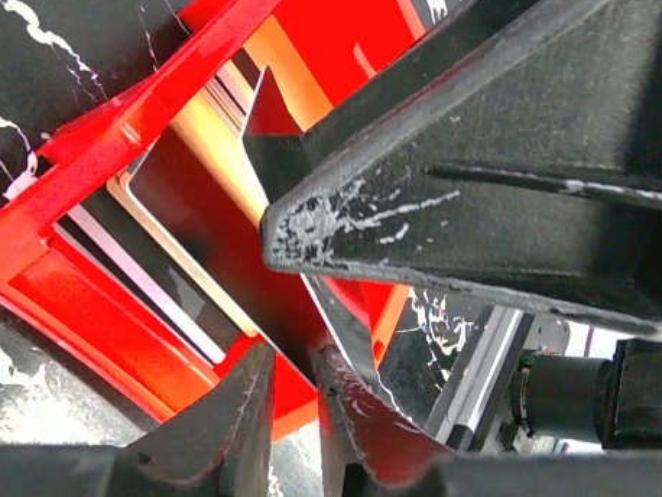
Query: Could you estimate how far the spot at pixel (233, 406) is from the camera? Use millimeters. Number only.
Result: 96
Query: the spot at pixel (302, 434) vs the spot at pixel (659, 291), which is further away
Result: spot at pixel (302, 434)
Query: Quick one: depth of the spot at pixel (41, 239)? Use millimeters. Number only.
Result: 149
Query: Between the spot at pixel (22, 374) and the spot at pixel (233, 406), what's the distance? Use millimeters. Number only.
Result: 126
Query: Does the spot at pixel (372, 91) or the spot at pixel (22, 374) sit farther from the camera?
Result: spot at pixel (22, 374)
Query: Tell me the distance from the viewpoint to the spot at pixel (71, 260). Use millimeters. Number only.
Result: 157
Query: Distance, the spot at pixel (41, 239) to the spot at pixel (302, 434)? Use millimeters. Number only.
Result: 175
